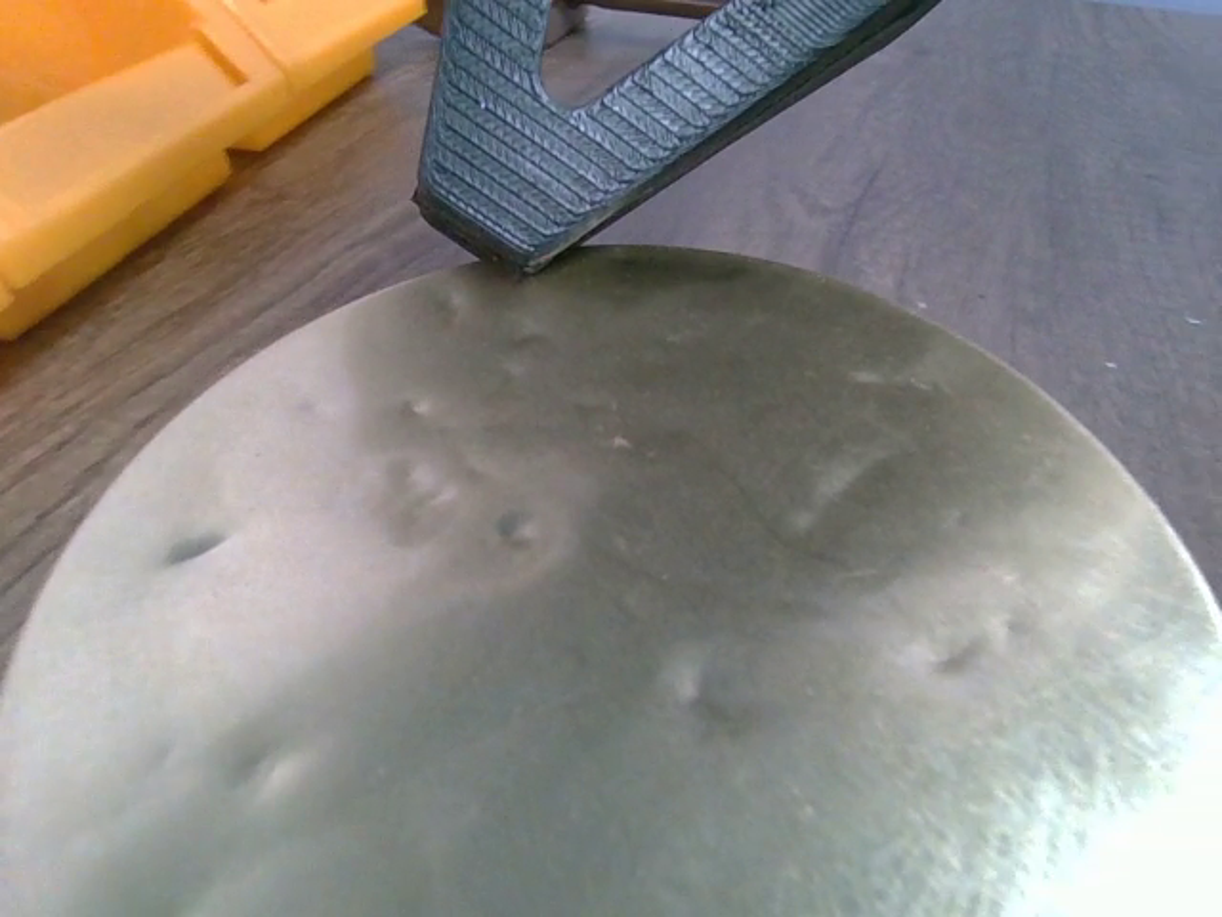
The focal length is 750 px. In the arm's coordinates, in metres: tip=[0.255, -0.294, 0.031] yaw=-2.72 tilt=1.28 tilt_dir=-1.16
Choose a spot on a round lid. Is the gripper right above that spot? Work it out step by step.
Round lid: at (634, 581)
Going straight down, the gripper lands at: (623, 737)
Gap right in the picture ≈ -0.001 m
Gap up in the picture ≈ -0.015 m, ignoring height (the point only appears above the landing spot because of the viewpoint)
Picture right, in the arm's axes = (cos(yaw), sin(yaw)) = (cos(-2.72), sin(-2.72)) = (-0.912, -0.409)
Picture up, in the arm's axes = (-sin(yaw), cos(yaw)) = (0.409, -0.912)
Move = gap right × picture right + gap up × picture up = -0.001 × (-0.912, -0.409) + (-0.015) × (0.409, -0.912) = (-0.005, 0.014) m
Goal = tip + move = (0.255, -0.294) + (-0.005, 0.014) = (0.250, -0.280) m
Distance to move = √((-0.005)² + 0.014²) = 0.015 m
Lined up (within 0.02 m)? 0.015 < 0.02, so yes
